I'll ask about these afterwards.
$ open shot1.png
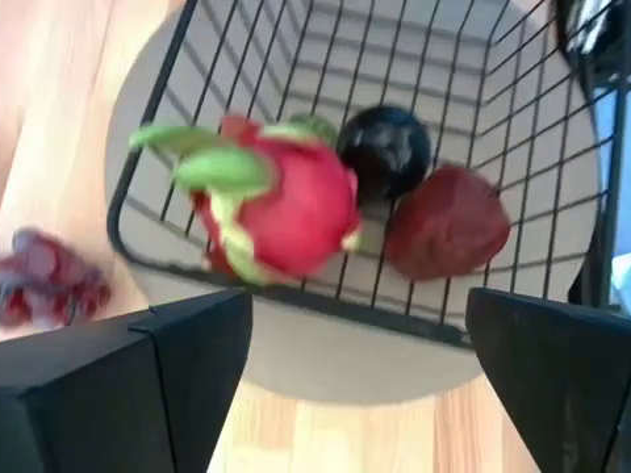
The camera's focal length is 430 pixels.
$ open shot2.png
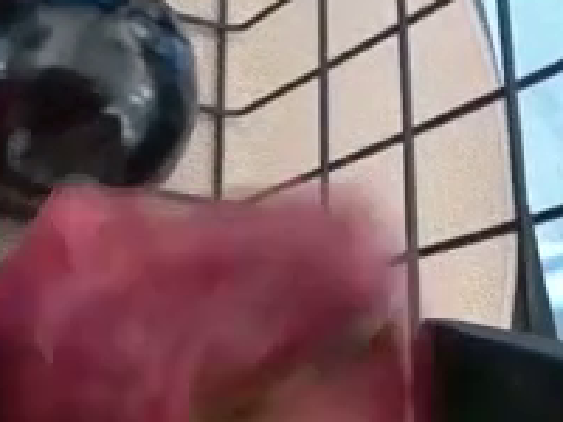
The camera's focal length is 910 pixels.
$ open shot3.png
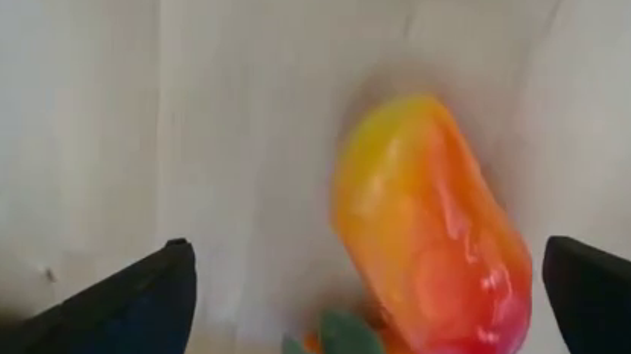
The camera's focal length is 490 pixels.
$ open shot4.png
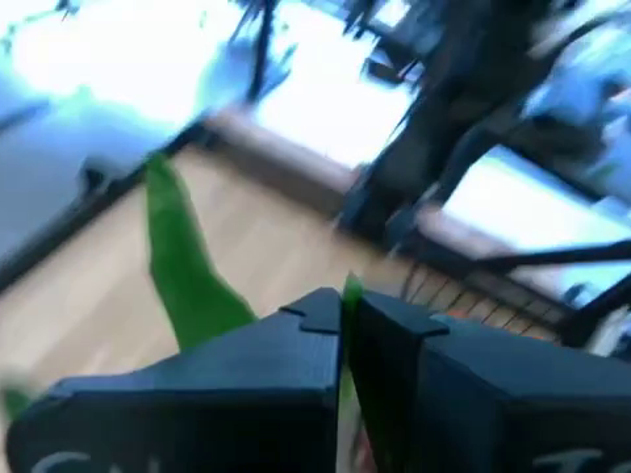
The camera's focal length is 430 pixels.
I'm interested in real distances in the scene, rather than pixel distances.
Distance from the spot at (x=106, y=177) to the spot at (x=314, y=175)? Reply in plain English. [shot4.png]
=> Somewhere around 375 millimetres.
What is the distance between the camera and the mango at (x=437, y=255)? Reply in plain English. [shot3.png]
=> It's 170 millimetres away.
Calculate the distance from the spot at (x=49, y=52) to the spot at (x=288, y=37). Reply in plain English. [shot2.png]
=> The distance is about 118 millimetres.
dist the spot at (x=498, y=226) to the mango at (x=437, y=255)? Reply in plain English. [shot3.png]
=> Roughly 24 millimetres.
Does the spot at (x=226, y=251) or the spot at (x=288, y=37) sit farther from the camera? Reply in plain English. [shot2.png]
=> The spot at (x=288, y=37).
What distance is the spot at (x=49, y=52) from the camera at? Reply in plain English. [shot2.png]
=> 193 millimetres from the camera.
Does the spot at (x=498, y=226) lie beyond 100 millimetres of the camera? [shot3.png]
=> Yes.
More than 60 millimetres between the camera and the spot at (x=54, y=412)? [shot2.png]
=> Yes.
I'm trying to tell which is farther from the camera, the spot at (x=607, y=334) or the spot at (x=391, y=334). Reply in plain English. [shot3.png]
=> The spot at (x=391, y=334), by depth.
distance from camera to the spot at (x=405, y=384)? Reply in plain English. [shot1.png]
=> Depth: 291 millimetres.
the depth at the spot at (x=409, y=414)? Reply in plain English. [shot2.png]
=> 110 millimetres or so.
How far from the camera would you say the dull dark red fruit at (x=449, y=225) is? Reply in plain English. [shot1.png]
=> The camera is 252 millimetres from the dull dark red fruit at (x=449, y=225).
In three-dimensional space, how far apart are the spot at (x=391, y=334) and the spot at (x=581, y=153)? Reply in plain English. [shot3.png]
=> I'd say 117 millimetres.
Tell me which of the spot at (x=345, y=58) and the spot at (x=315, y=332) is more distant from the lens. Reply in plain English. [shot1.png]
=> It would be the spot at (x=345, y=58).
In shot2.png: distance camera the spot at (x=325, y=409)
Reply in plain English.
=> It's about 104 millimetres away.
